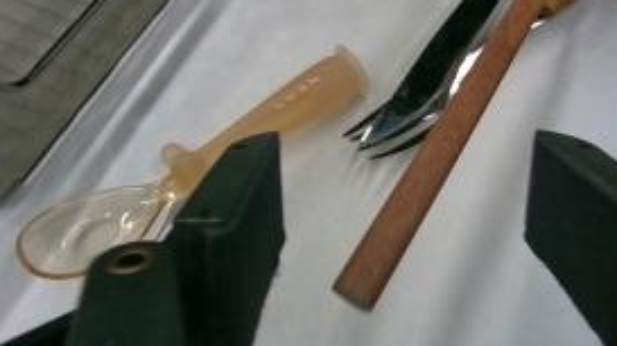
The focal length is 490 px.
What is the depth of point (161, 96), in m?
0.20
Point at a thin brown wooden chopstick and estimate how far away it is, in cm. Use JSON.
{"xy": [365, 277], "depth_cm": 8.0}
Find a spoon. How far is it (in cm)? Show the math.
Pixel: (100, 220)
Edges: (26, 264), (360, 66)
Span in the image = sqrt((360 - 26)^2 + (264 - 66)^2) = 388 px
True span: about 13.5 cm
Depth = focal length * true span / span in the image = 490 * 13.5 / 388 = 17.0 cm
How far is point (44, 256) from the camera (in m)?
0.17
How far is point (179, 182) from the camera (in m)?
0.17
